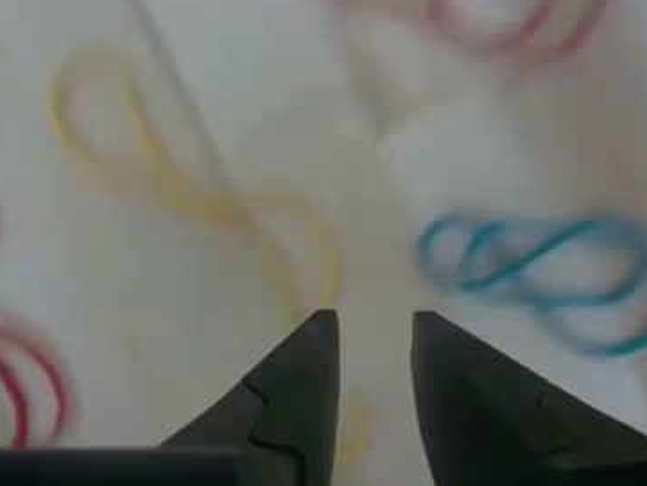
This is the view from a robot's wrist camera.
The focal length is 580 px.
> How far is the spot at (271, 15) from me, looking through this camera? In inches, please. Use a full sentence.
In this image, the depth of the spot at (271, 15) is roughly 6.4 inches.
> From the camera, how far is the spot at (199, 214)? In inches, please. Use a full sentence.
In camera coordinates, the spot at (199, 214) has a depth of 6.8 inches.
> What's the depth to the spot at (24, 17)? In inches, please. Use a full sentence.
The distance from the camera to the spot at (24, 17) is 6.4 inches.
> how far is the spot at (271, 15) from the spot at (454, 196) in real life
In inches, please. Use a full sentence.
From the spot at (454, 196) to the spot at (271, 15) it is 2.9 inches.
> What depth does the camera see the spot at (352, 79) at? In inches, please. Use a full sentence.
The image puts the spot at (352, 79) at a depth of 6.5 inches.
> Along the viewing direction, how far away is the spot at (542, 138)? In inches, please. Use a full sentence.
From the lens, the spot at (542, 138) is about 6.6 inches away.
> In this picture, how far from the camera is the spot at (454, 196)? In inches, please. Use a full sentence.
The spot at (454, 196) appears at a camera distance of 6.7 inches.
